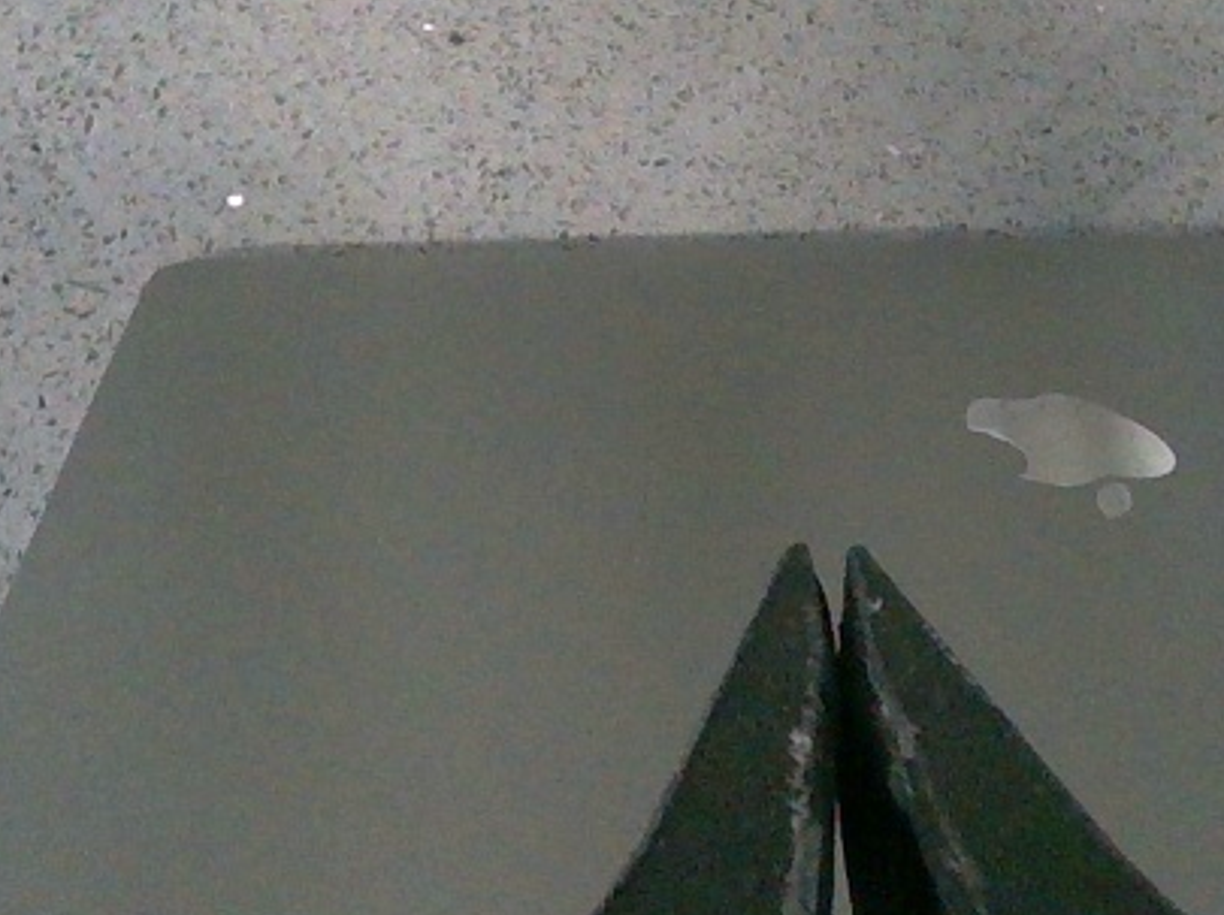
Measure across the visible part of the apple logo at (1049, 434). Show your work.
Real size: about 4.5 cm
Edges: (976, 399), (1142, 479)
Size in the image = sqrt((1142 - 976)^2 + (479 - 399)^2) = 184 px
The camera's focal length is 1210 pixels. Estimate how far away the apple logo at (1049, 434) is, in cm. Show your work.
Distance from the camera = focal length * real size / size in the image = 1210 * 4.5 / 184 = 29.6 cm
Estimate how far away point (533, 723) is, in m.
0.229
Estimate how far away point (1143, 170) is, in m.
0.332
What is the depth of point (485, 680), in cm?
23.0
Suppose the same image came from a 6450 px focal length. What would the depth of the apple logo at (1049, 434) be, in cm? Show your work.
Distance from the camera = focal length * real size / size in the image = 6450 * 4.5 / 184 = 157.7 cm
